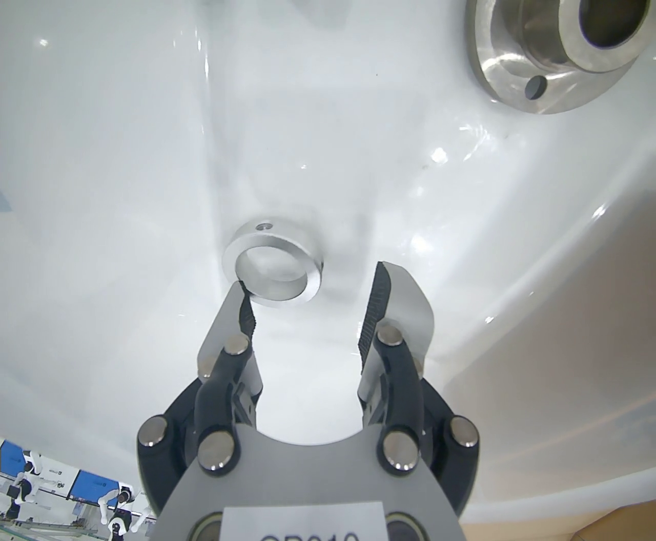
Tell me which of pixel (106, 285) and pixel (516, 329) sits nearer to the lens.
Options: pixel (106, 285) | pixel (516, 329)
pixel (516, 329)
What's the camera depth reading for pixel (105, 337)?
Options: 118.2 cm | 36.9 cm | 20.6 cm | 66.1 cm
20.6 cm
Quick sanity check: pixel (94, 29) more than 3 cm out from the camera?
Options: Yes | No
Yes
